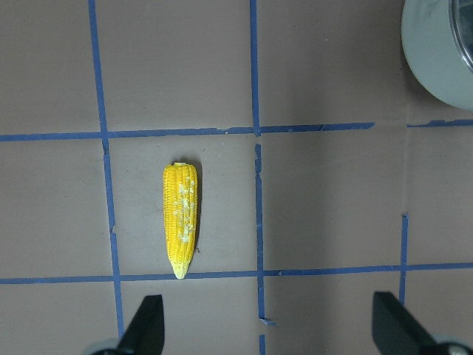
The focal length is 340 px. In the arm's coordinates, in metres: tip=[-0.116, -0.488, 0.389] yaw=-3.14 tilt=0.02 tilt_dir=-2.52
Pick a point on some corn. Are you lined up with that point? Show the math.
Corn: pixel (179, 177)
Where the gripper would land: (244, 190)
Error right in the picture ~ -0.094 m
Error up in the picture ~ 0.027 m
Picture right, in the arm's axes = (cos(yaw), sin(yaw)) = (cos(-3.14), sin(-3.14)) = (-1.000, -0.002)
Picture up, in the arm's axes = (-sin(yaw), cos(yaw)) = (0.002, -1.000)
Move = error right * picture right + error up * picture up = -0.094 * (-1.000, -0.002) + 0.027 * (0.002, -1.000) = (0.094, -0.027) m
Target = tip + move = (-0.116, -0.488) + (0.094, -0.027) = (-0.022, -0.515) m
Length of the move = sqrt(0.094**2 + (-0.027)**2) = 0.098 m
Lined up (within 0.02 m)? 0.098 >= 0.02, so no
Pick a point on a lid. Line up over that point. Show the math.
Lid: pixel (457, 22)
Where the gripper would land: (244, 190)
Error right in the picture ~ 0.239 m
Error up in the picture ~ 0.203 m
Picture right, in the arm's axes = (cos(yaw), sin(yaw)) = (cos(-3.14), sin(-3.14)) = (-1.000, -0.002)
Picture up, in the arm's axes = (-sin(yaw), cos(yaw)) = (0.002, -1.000)
Move = error right * picture right + error up * picture up = 0.239 * (-1.000, -0.002) + 0.203 * (0.002, -1.000) = (-0.239, -0.203) m
Target = tip + move = (-0.116, -0.488) + (-0.239, -0.203) = (-0.355, -0.691) m
Length of the move = sqrt((-0.239)**2 + (-0.203)**2) = 0.314 m
Lined up before the move (within 0.02 m)? 0.314 >= 0.02, so no
